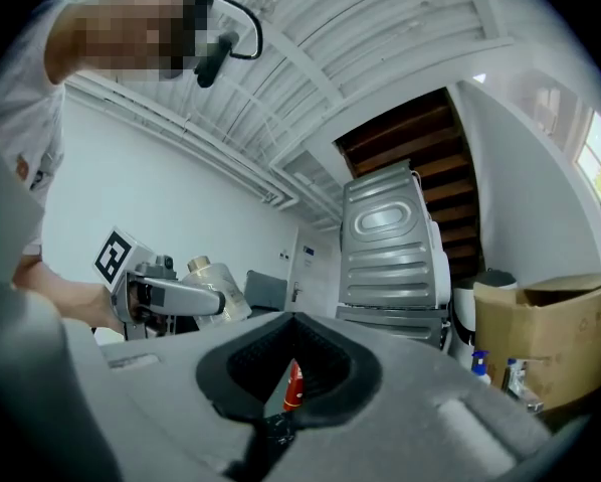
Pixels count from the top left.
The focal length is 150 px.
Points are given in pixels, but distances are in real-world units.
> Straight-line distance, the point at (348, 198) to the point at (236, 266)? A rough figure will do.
Around 1.6 m.
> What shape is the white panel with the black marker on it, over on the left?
The panel with the black marker is roughly square.
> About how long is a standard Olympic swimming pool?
A standard Olympic swimming pool is 50 metres long.
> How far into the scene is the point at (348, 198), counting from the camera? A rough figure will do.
1.0 m or so.
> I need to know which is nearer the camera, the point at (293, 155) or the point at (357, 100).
The point at (357, 100) is the nearer one.
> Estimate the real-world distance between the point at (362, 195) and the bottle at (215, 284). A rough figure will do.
Roughly 1.0 m in a straight line.
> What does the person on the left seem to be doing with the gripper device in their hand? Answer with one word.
Grasping
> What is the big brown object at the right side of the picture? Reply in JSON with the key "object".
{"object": "cardboard box"}
